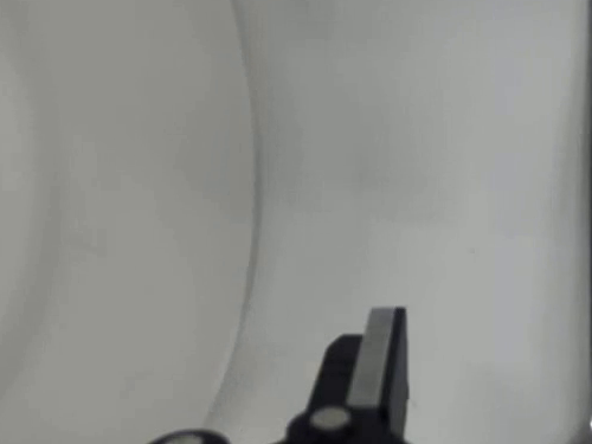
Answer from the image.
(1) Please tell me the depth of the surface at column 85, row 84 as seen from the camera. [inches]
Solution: About 6.4 inches.
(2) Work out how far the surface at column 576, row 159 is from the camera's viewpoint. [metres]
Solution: About 0.168 metres.
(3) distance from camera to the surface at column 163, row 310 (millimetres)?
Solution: Roughly 171 millimetres.
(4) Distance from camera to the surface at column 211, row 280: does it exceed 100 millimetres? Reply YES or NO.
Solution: YES
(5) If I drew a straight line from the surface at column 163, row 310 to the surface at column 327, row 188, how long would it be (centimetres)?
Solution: Just about 4.2 centimetres.
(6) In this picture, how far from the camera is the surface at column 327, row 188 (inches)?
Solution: Depth: 7.0 inches.
